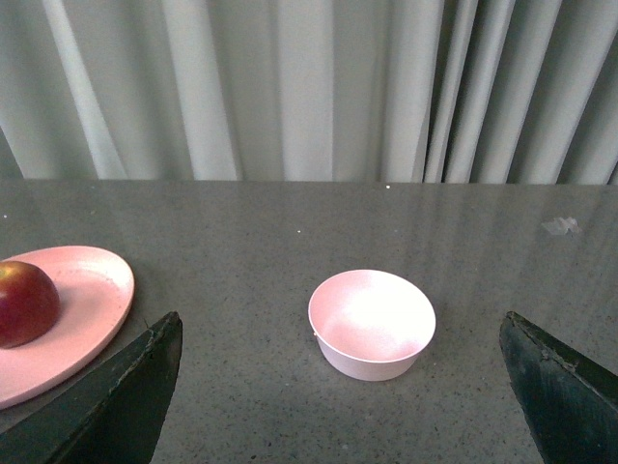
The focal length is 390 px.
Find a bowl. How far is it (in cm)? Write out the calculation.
Location: (372, 323)
Edges: (322, 283), (415, 360)
Size in the image = sqrt((415 - 322)**2 + (360 - 283)**2) = 121 px
Physical size ~ 12.5 cm
Distance from the camera = focal length * physical size / size in the image = 390 * 12.5 / 121 = 40.3 cm
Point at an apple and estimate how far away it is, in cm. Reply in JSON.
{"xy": [24, 301], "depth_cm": 37.3}
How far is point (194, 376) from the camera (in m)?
0.363
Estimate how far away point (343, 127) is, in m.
0.668
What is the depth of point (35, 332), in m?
0.387
